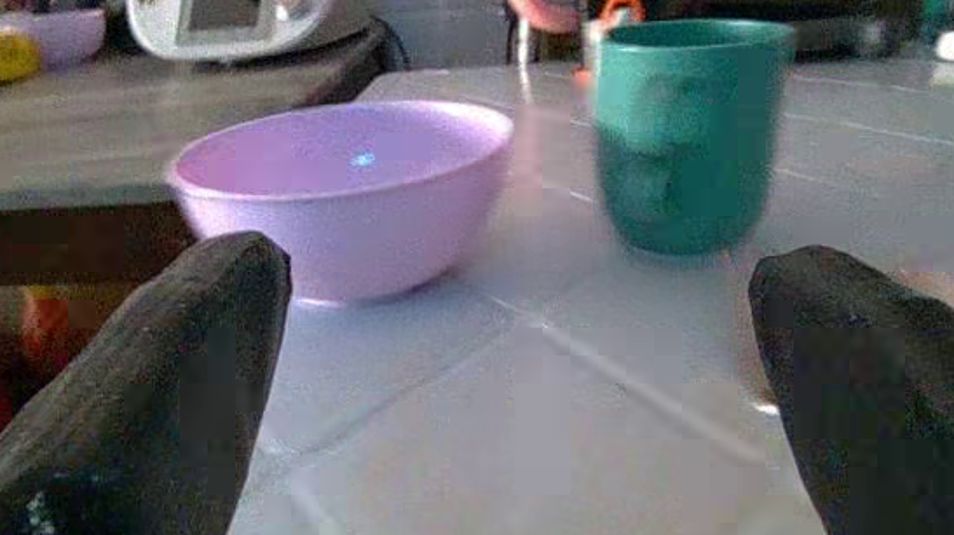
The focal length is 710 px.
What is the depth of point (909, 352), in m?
0.069
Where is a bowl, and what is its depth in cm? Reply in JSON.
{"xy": [375, 192], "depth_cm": 25.2}
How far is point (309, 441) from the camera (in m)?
0.214
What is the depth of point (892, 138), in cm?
45.2
